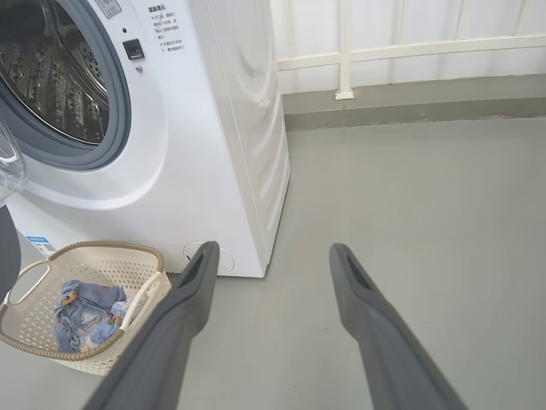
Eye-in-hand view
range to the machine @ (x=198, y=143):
38.0 cm
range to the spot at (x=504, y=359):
40.9 cm
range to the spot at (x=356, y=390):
41.3 cm
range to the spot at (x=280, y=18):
97.1 cm
